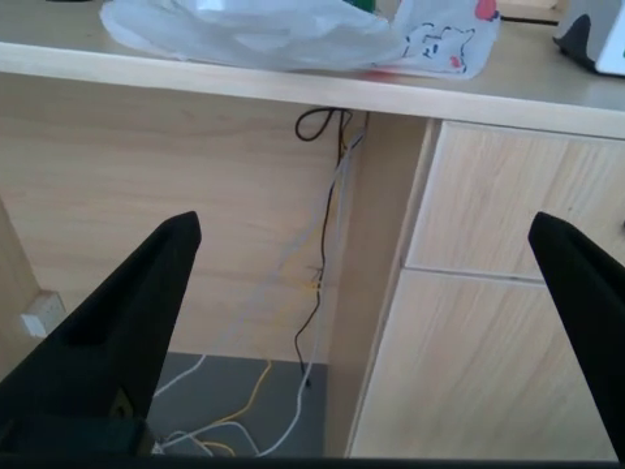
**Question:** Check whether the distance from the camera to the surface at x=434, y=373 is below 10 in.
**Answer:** no

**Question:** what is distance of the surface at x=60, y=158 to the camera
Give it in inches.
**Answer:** 33.4 in

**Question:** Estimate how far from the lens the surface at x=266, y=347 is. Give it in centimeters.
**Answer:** 114.7 cm

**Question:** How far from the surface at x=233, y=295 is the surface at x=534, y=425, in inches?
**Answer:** 28.2 in

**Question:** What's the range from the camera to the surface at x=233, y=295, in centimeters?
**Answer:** 104.3 cm

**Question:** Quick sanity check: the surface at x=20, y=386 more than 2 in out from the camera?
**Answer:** yes

